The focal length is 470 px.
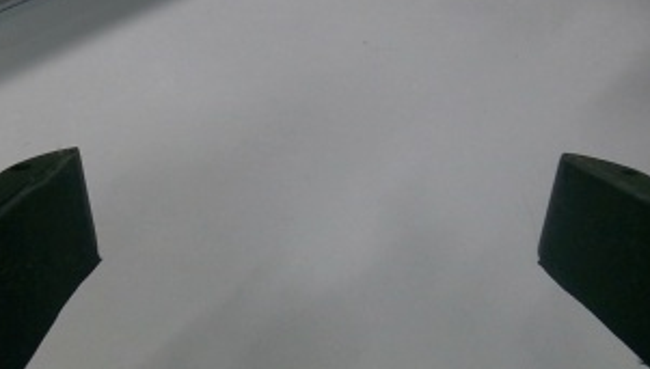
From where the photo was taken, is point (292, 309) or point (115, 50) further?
point (115, 50)

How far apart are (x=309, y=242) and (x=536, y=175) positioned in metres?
0.085

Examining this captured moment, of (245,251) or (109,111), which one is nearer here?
(245,251)

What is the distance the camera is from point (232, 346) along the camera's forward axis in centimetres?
12.9

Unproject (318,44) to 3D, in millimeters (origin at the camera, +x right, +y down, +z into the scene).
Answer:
(-3, -61, 204)

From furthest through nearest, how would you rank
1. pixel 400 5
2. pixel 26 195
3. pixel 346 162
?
1. pixel 400 5
2. pixel 346 162
3. pixel 26 195

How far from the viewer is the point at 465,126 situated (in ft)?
0.601

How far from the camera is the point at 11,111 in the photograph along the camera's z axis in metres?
0.169

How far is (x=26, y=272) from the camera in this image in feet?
0.228

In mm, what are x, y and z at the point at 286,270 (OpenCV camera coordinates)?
(-12, 26, 143)

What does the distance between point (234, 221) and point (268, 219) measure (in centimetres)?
1.1

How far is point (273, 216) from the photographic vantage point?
15.3 centimetres

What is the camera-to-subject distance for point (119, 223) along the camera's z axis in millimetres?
147

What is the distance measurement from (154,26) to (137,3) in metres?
0.020

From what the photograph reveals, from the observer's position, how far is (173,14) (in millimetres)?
209

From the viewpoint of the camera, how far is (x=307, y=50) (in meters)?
0.201

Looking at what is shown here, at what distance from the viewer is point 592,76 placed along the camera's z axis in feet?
0.672

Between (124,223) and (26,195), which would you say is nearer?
(26,195)

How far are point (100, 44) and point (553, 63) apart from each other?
19.5cm

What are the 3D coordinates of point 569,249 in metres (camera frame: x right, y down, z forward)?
(0.045, 0.012, 0.092)

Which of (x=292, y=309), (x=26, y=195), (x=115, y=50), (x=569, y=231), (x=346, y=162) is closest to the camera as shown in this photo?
(x=26, y=195)

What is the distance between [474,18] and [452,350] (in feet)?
0.510
